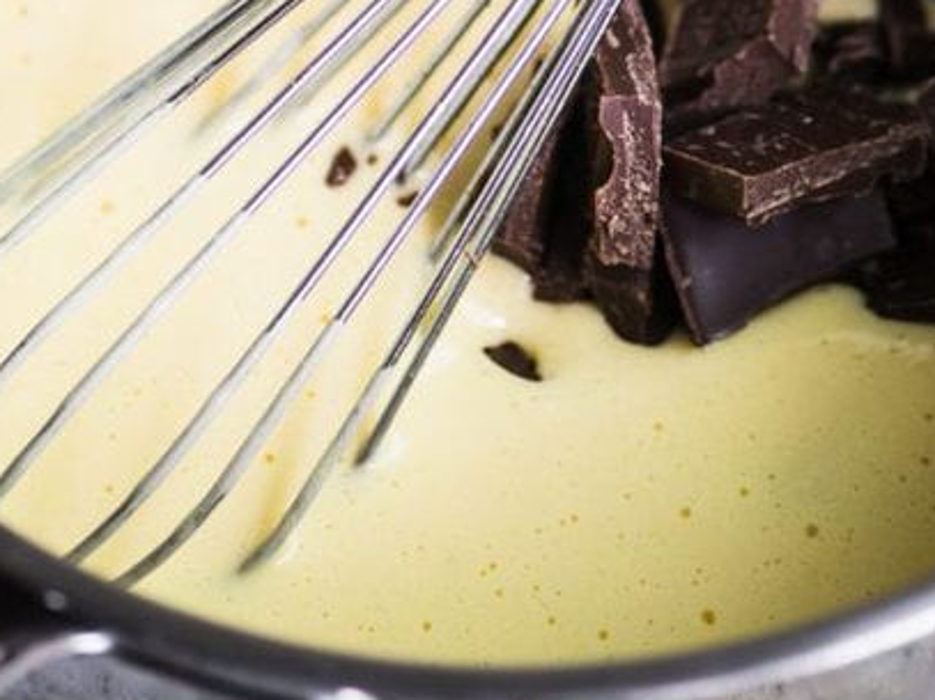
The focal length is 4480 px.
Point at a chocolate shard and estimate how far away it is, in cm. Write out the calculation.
Position in the image: (623, 177)
Opposite edges: (621, 3), (635, 343)
Apparent size = √((635 − 621)² + (343 − 3)²) = 340 px
Real size ≈ 3.9 cm
Distance = focal length × real size / apparent size = 4480 × 3.9 / 340 = 51.4 cm
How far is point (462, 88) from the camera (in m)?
0.51
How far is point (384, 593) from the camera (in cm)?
50.8
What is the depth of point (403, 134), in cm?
54.1
